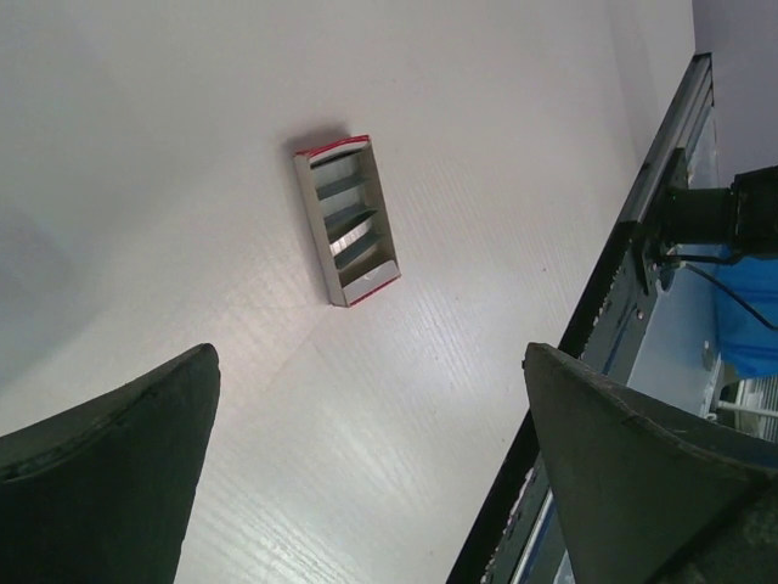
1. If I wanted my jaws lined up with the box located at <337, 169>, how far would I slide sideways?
That's 0.6 inches left.
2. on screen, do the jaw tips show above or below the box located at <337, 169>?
In the photo, the jaw tips are below the box located at <337, 169>.
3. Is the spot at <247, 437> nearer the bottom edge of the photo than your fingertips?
Yes.
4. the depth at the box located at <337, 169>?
That's 8.9 inches.
